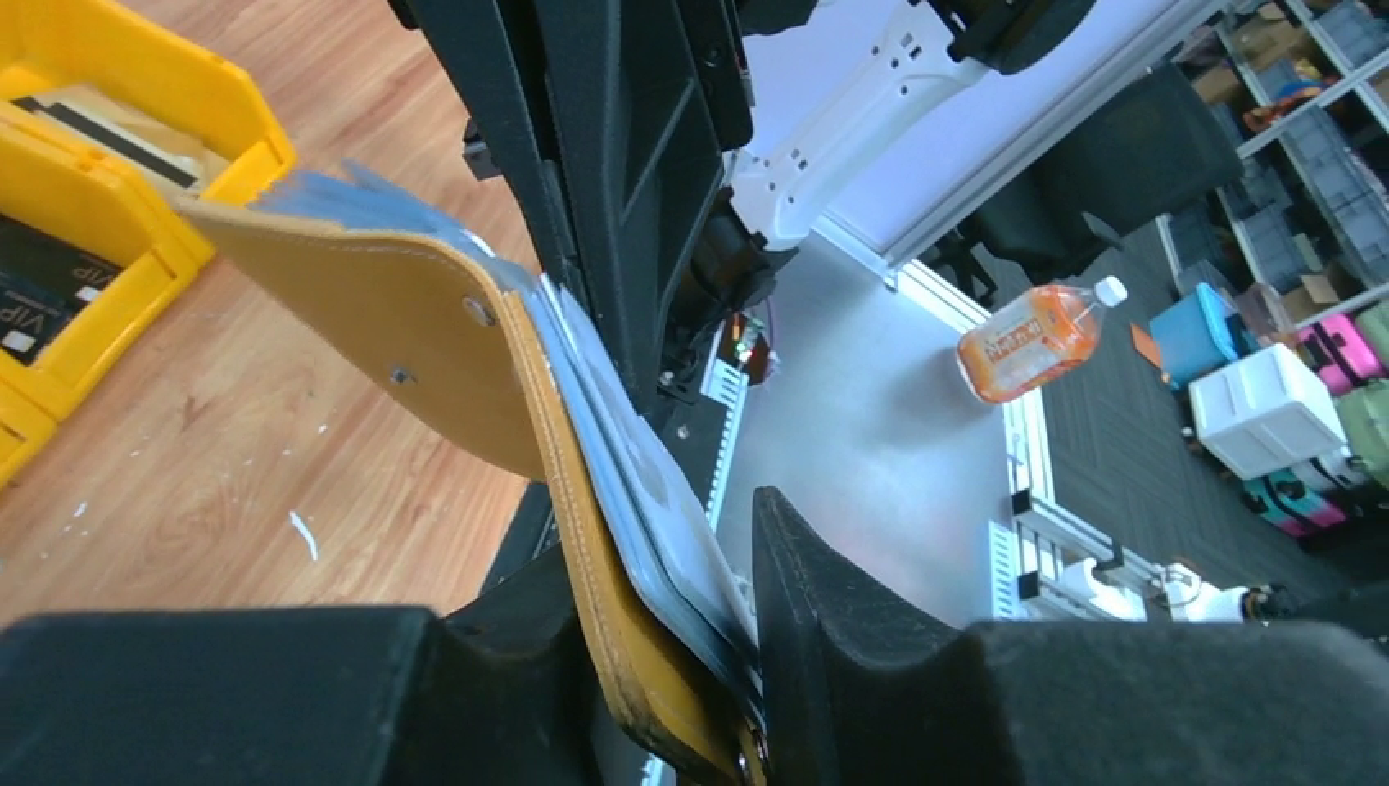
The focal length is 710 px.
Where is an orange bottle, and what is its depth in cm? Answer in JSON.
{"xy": [1039, 336], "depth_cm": 81.8}
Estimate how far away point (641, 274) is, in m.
0.147
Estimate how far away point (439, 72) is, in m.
0.665
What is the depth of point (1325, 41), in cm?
442.6
